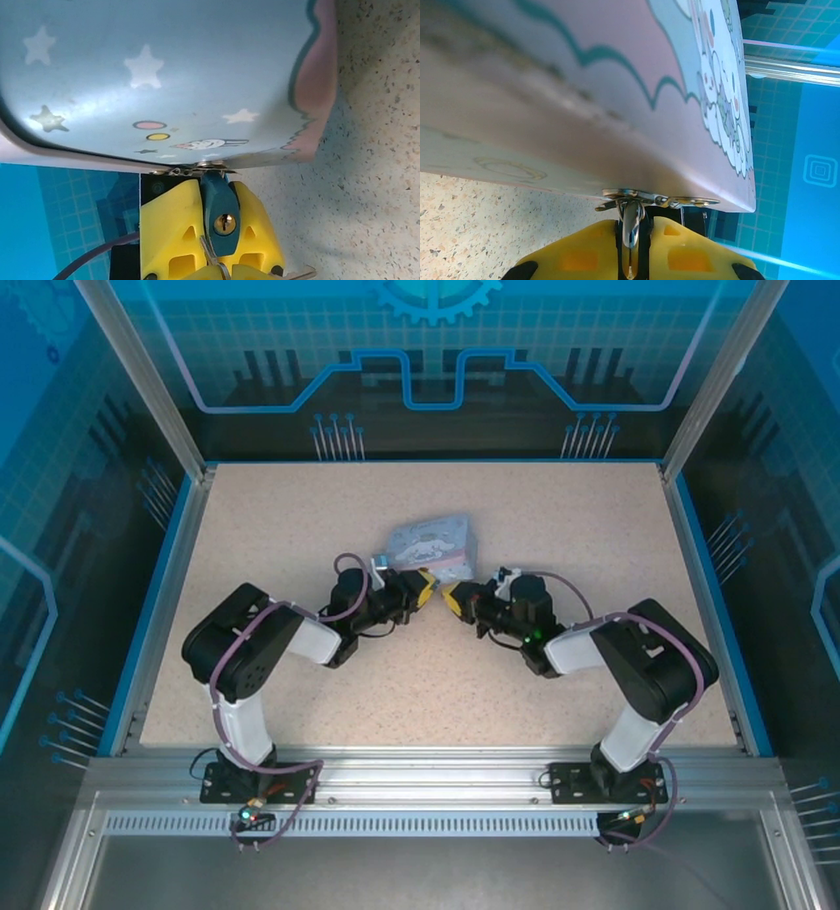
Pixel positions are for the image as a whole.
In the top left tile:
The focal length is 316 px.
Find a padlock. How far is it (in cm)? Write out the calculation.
Location: (224, 208)
Opposite edges: (218, 171), (225, 256)
Apparent span = √((225 - 218)² + (256 - 171)²) = 85 px
Real span ≈ 3.2 cm
Distance = focal length · real span / apparent span = 316 · 3.2 / 85 = 11.9 cm
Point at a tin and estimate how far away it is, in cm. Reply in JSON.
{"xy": [150, 58], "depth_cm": 5.2}
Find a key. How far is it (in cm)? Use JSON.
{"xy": [211, 253], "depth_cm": 11.5}
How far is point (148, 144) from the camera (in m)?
0.08
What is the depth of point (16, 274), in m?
0.67
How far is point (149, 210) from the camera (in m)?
0.13
